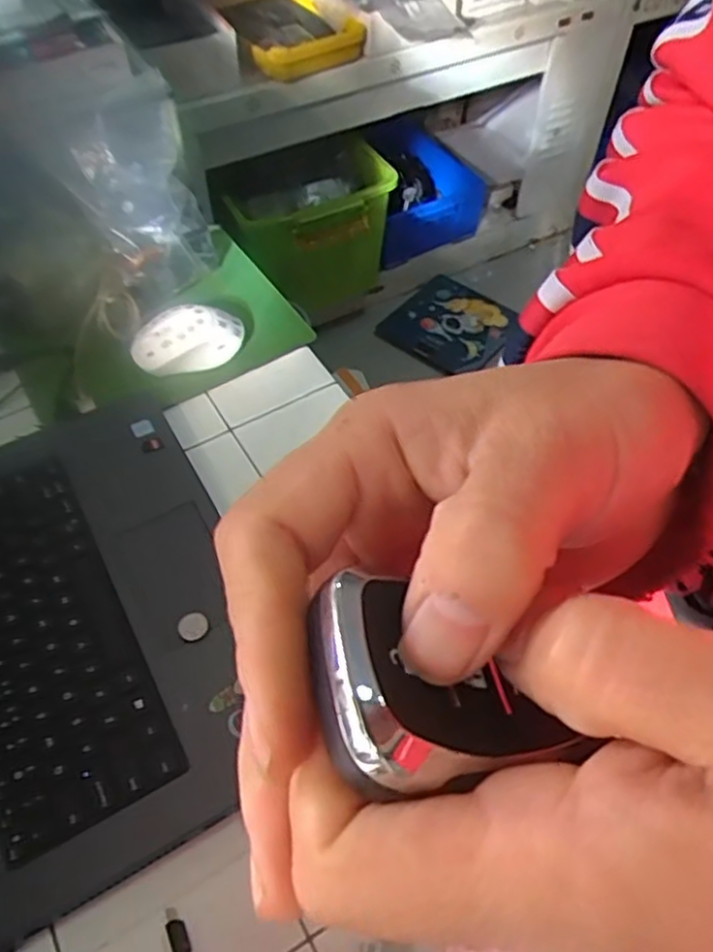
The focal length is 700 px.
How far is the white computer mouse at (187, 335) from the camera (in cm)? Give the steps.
Edges: (130, 344), (246, 333)
True size ≈ 10.5 cm
Apparent size = √((246 - 130)² + (344 - 333)²) = 117 px
Depth = focal length × true size / apparent size = 700 × 10.5 / 117 = 62.8 cm
